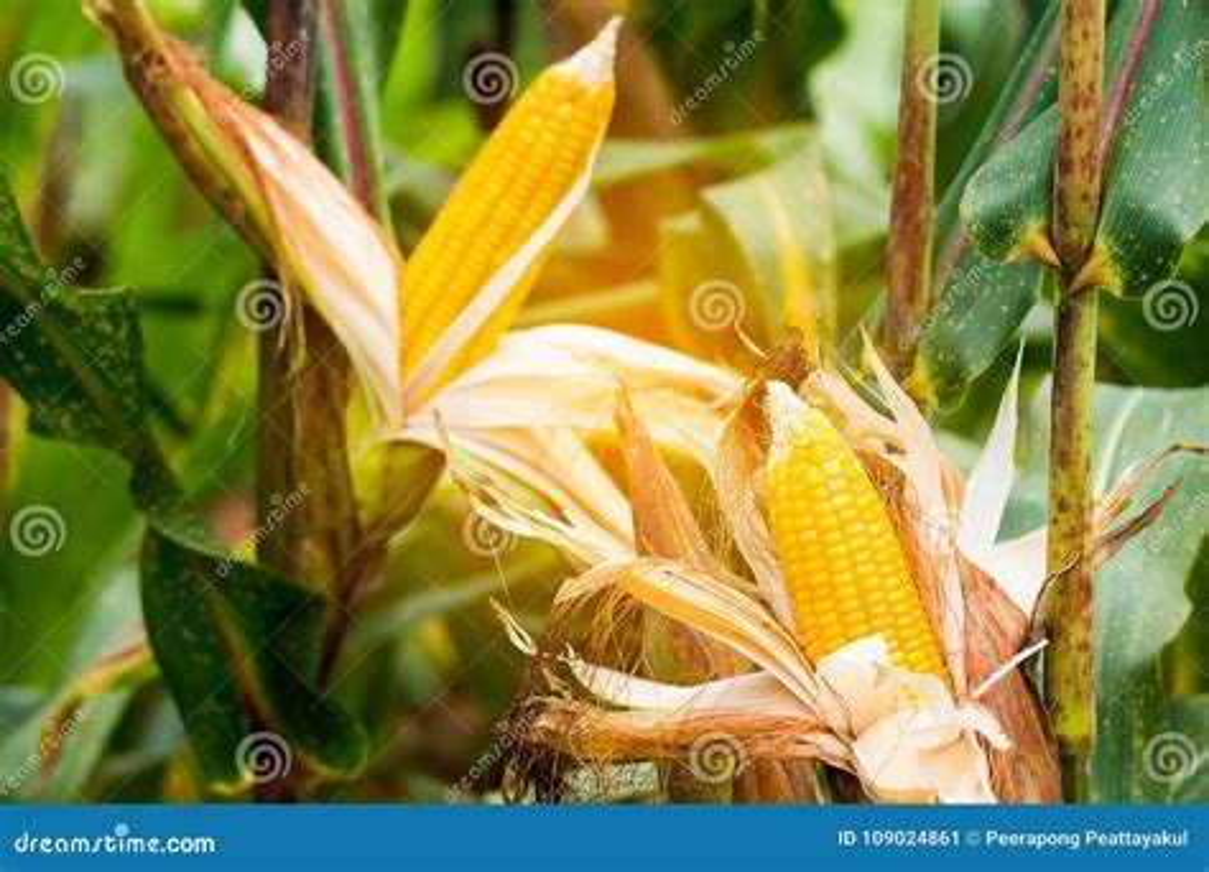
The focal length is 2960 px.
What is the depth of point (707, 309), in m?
1.293
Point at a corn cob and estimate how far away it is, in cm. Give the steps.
Pixel: (506, 207)
Edge pixels: (404, 376), (615, 21)
Size in pixels = √((615 − 404)² + (376 − 21)²) = 413 px
True size ≈ 17.0 cm
Depth = focal length × true size ÷ size in pixels = 2960 × 17.0 ÷ 413 = 121.8 cm
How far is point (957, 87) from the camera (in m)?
1.319
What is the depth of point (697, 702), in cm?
111.8
